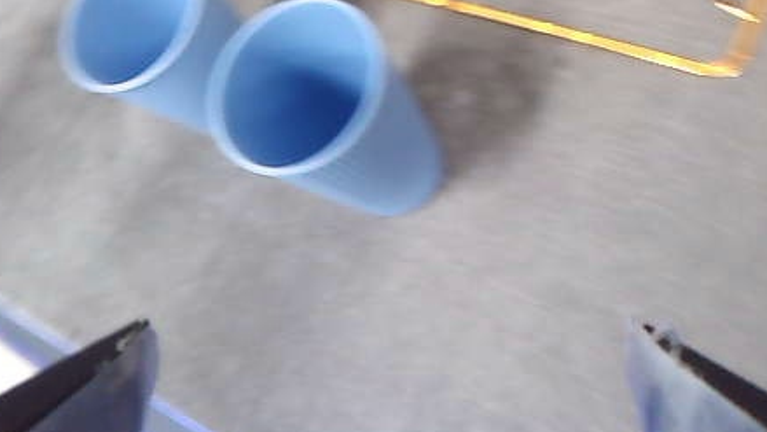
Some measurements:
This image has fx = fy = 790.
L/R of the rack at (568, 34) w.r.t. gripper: Right.
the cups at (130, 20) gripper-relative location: 0.151m to the left, 0.003m up, 0.321m forward.
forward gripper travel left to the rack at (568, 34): 0.296m.
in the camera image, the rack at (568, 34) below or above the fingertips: Above.
